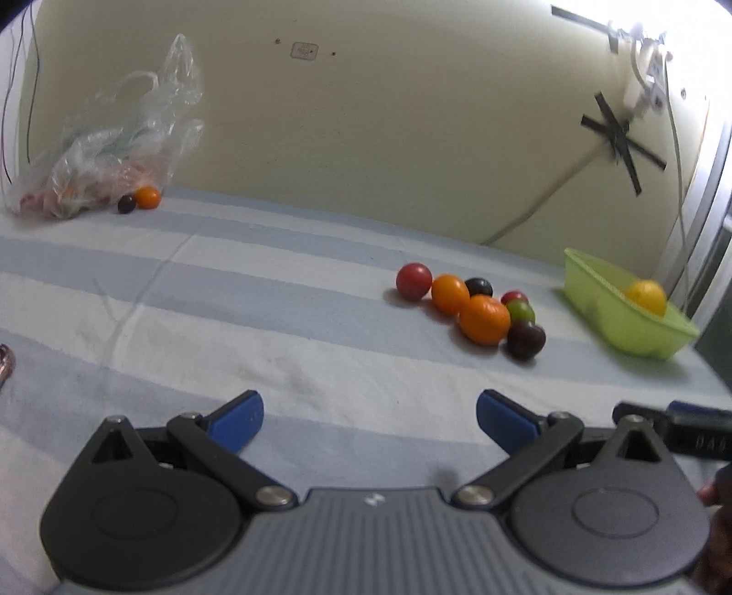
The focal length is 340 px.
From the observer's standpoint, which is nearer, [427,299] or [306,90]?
[427,299]

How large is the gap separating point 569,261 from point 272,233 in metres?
0.346

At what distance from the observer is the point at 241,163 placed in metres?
0.422

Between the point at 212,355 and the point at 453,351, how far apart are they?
0.156 metres

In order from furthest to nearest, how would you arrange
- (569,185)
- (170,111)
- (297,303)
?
(569,185) > (170,111) > (297,303)

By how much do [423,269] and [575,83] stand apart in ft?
1.403

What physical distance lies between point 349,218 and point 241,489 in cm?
42.8

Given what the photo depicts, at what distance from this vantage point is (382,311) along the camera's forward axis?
9.97 inches

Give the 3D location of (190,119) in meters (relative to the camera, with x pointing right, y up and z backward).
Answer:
(-0.252, 0.266, -0.361)

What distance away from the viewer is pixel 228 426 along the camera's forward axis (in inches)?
4.23

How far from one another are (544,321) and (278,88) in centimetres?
43.2

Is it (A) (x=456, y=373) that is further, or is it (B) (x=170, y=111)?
(B) (x=170, y=111)

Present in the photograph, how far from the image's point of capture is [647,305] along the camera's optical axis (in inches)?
12.79

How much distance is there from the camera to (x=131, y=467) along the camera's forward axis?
5.8 centimetres

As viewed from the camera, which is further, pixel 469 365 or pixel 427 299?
pixel 427 299

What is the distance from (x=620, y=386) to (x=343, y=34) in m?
0.509

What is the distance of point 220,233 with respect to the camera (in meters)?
0.311

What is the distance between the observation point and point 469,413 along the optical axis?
186mm

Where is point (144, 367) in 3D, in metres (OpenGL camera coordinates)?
(-0.124, -0.029, -0.153)

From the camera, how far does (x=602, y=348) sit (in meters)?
0.292

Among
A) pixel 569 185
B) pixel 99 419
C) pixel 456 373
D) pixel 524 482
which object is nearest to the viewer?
pixel 524 482

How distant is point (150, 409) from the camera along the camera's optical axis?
0.134m

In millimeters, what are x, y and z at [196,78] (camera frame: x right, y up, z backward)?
(-243, 323, -338)
